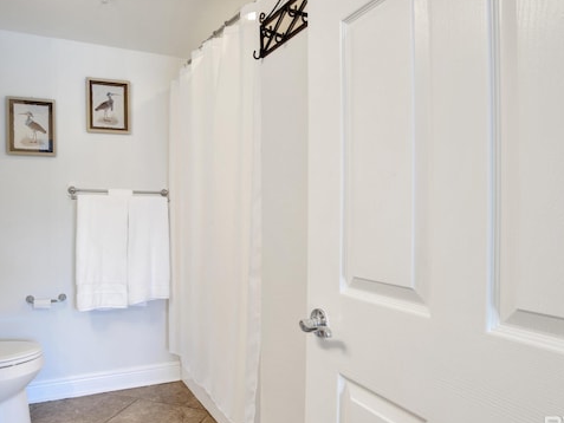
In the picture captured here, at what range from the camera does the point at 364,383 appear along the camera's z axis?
0.80 meters

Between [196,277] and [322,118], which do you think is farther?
[196,277]

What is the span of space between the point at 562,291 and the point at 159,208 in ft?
8.02

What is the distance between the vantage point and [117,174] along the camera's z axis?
261cm

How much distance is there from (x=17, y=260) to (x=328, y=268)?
2.26m

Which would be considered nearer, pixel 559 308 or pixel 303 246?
pixel 559 308

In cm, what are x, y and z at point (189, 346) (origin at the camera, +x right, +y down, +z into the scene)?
(-57, 83, 240)

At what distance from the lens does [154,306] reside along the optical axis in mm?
2751

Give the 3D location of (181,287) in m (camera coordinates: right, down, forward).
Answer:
(-0.66, 0.50, 2.54)

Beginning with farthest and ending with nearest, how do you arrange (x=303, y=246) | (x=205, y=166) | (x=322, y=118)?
(x=205, y=166), (x=303, y=246), (x=322, y=118)

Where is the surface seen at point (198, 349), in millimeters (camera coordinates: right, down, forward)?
(-492, 801, 2279)

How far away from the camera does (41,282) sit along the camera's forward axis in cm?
240

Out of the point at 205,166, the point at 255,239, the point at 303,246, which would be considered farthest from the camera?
the point at 205,166

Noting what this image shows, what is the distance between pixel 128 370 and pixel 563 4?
2864mm

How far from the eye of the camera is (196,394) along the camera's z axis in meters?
2.50

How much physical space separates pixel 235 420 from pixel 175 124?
5.99 feet

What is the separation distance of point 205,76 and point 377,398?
1.88 meters

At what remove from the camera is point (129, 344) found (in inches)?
104

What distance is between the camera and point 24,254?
2.35m

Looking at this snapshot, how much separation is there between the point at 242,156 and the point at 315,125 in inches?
34.8

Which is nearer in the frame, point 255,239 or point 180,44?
point 255,239

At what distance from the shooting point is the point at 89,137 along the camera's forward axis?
2532mm

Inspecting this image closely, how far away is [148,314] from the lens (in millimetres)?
2727
